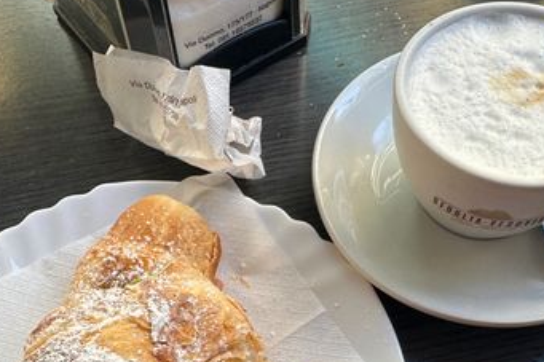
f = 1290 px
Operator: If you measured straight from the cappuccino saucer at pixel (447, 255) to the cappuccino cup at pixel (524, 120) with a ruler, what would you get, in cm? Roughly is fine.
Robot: About 7 cm
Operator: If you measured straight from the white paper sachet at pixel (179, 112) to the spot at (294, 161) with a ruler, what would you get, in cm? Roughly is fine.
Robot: About 5 cm
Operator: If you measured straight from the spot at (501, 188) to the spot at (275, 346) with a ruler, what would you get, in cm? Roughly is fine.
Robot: About 11 cm
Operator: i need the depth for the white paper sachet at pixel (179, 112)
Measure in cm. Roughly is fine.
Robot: About 53 cm
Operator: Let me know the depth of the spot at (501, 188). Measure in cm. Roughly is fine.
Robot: About 48 cm
